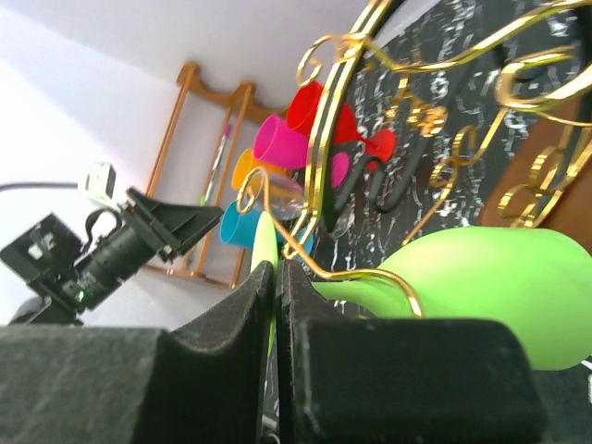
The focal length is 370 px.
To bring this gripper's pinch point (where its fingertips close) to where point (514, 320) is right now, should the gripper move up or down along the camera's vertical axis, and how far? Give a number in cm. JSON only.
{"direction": "down", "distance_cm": 3.0}

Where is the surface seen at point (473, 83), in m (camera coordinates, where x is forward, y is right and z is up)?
(0.494, 0.242, 0.194)

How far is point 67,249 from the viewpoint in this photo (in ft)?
1.410

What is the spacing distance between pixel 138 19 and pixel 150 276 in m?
0.558

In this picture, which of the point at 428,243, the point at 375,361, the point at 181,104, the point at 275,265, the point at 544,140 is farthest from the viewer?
the point at 181,104

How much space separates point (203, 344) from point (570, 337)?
19.4 cm

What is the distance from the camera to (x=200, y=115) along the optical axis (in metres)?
0.963

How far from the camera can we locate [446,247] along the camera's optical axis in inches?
7.84

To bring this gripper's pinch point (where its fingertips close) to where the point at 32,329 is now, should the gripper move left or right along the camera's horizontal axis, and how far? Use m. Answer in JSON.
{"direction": "left", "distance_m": 0.016}

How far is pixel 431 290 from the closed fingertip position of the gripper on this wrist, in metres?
0.089

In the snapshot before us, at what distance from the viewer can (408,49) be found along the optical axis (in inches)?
24.97

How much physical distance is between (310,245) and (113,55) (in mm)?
668

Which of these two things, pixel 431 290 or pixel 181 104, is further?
pixel 181 104

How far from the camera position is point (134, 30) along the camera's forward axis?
0.786m

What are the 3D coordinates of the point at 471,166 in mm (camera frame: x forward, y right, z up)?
(459, 221, 75)

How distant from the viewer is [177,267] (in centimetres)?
85.1

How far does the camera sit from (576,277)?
18.1 cm

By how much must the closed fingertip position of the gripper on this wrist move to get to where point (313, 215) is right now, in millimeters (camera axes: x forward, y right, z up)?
(95, 19, 23)

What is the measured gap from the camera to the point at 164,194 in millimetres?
881

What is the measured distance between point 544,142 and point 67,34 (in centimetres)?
96.6

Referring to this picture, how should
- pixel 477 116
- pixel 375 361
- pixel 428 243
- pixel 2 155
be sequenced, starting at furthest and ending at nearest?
pixel 2 155
pixel 477 116
pixel 428 243
pixel 375 361

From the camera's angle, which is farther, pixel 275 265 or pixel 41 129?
pixel 41 129

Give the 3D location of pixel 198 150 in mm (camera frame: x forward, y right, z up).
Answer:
(947, -256, 196)

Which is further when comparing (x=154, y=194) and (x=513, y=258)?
(x=154, y=194)

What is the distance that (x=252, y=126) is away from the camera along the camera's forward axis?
1.039m

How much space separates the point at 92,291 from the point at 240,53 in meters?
0.614
